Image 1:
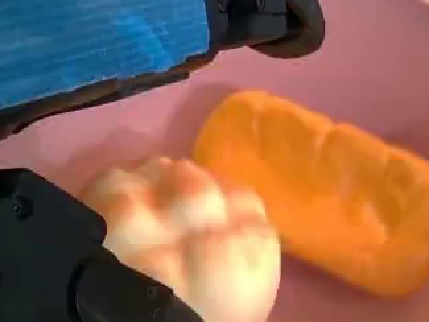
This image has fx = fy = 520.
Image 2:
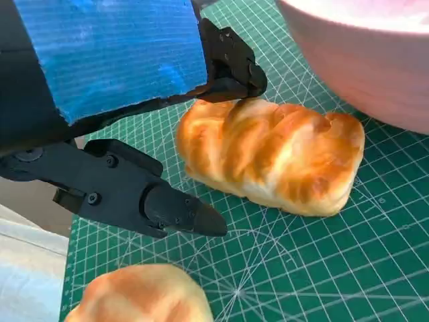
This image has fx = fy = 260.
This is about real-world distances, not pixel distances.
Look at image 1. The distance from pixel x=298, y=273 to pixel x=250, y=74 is 3.7 in.
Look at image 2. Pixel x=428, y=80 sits 3.2 in from the camera.
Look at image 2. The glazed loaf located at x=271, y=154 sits 5.4 in from the camera.
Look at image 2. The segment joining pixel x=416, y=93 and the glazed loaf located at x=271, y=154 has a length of 2.6 in.
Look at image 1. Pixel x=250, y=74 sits 9.6 in from the camera.
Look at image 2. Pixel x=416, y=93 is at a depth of 3.5 in.
